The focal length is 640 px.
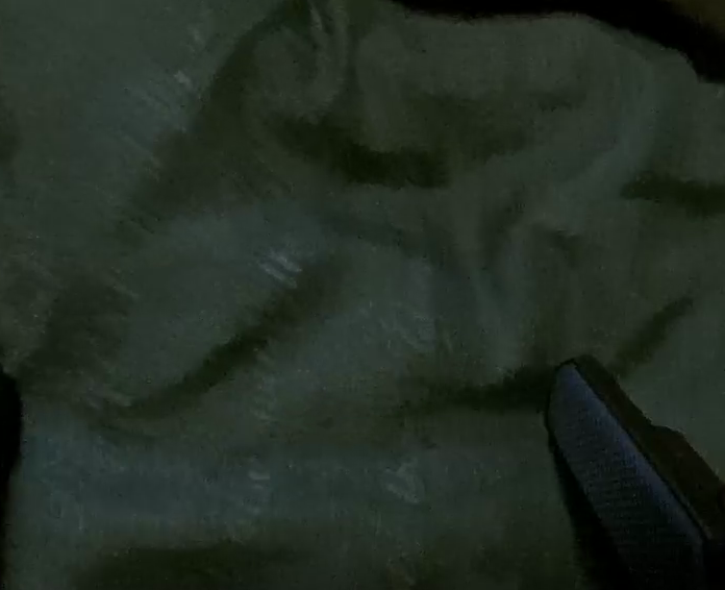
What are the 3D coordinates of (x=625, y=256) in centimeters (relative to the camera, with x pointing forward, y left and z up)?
(12.7, -5.5, 0.6)

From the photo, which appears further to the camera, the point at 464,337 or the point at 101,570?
the point at 464,337

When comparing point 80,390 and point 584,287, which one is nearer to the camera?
point 80,390

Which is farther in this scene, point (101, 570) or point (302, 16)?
point (302, 16)

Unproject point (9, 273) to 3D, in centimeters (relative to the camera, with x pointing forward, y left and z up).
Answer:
(10.2, 6.2, 0.2)

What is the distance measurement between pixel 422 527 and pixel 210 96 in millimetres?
88

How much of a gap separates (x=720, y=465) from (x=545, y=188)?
70 mm

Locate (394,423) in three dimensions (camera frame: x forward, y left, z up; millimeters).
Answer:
(108, -6, -22)

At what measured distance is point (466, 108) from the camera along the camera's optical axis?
0.13 meters

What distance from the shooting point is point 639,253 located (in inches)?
5.02

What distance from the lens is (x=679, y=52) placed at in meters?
0.14

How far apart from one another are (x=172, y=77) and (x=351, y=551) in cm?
9.3

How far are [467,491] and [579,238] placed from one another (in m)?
0.06

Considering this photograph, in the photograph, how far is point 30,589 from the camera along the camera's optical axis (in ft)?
0.28

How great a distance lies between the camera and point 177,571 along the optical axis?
94mm

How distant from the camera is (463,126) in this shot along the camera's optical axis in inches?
5.05

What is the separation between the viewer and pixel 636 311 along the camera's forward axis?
124 mm

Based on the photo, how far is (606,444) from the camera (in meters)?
0.10

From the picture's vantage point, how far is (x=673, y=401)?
0.12 m

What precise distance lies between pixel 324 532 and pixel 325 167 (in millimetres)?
66

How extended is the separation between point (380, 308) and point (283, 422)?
2.6 centimetres
